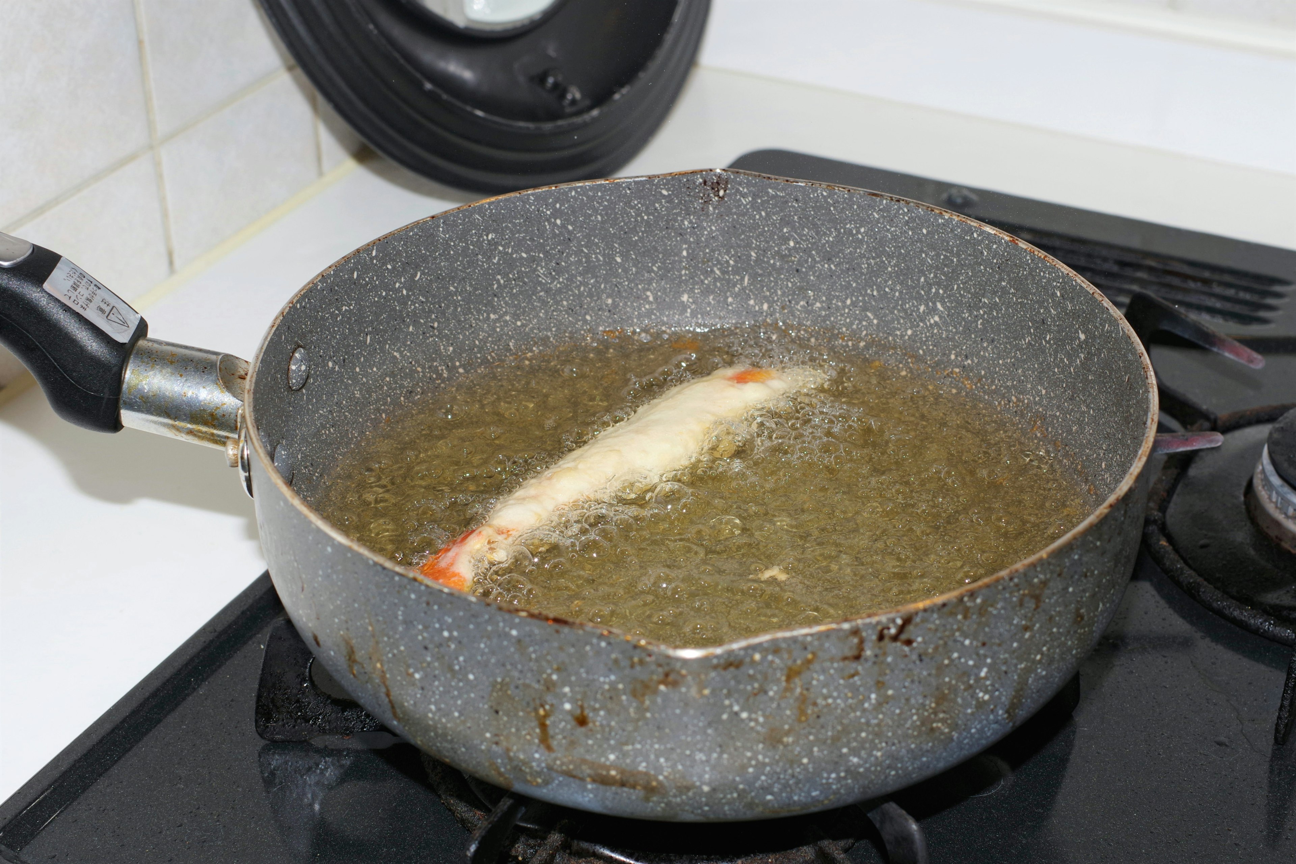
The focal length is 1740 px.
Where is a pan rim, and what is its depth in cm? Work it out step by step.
Pixel: (763, 636)
Opposite edges: (251, 441), (1152, 441)
Size in pixels = 1152 - 251 = 901 px
Actual size: about 24.0 cm
Distance from the camera = focal length * actual size / size in pixels = 1740 * 24.0 / 901 = 46.3 cm
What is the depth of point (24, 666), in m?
0.588
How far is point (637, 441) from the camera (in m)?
0.610
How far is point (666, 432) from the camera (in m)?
0.615
